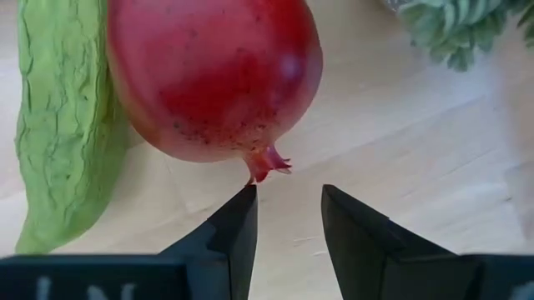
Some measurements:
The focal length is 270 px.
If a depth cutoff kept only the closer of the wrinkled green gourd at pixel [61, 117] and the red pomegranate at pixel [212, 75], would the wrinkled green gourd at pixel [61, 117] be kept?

No

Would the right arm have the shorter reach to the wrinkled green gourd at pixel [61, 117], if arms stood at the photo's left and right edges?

No

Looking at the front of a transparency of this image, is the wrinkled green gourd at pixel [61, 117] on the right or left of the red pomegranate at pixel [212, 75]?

Left

